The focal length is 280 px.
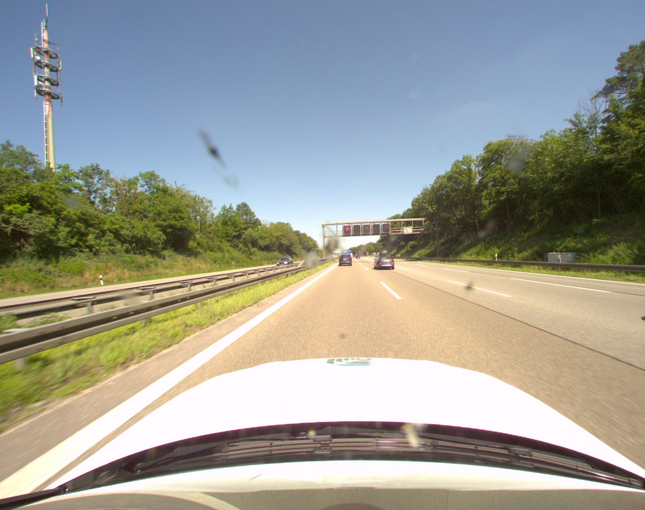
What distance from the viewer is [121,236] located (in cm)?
3907

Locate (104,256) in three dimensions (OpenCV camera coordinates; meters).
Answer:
(-25.93, 0.15, 35.59)

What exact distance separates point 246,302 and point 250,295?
587 millimetres

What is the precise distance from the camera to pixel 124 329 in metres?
5.31

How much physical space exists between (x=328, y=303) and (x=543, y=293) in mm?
7522

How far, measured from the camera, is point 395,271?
887 inches

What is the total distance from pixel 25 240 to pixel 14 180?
6.27m

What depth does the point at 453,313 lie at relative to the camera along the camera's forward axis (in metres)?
6.71

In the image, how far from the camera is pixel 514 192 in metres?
36.1

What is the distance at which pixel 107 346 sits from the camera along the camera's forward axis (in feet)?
14.2

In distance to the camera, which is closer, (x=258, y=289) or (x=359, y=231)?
(x=258, y=289)

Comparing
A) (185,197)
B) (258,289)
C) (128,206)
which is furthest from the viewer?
(185,197)

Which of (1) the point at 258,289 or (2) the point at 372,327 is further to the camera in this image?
(1) the point at 258,289

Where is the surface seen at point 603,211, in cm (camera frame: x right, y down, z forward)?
(2671, -407, 2397)

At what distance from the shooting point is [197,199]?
61957 millimetres

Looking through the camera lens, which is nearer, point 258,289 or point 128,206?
point 258,289

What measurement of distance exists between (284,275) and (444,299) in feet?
35.6

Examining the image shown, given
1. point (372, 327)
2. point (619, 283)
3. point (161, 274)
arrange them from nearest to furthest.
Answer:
point (372, 327) < point (619, 283) < point (161, 274)

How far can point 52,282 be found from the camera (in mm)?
26107

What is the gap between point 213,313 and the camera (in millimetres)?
6938

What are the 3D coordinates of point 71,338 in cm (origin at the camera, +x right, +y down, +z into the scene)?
(-330, 109, 399)

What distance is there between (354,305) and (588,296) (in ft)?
24.4

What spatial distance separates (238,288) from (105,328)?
4.91 meters
